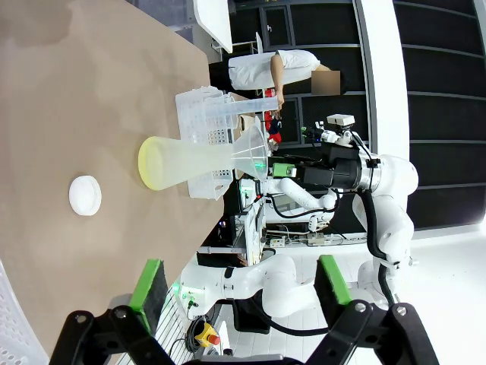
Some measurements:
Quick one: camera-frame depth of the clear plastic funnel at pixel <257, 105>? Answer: 67.0 cm
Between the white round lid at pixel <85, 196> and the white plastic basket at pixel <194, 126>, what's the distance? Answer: 37.3 cm
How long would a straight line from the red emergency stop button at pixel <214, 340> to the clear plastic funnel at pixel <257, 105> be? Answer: 85.5 cm
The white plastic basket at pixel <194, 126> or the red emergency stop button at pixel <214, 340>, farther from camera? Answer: The red emergency stop button
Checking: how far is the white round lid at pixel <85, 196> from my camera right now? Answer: 32.2 cm
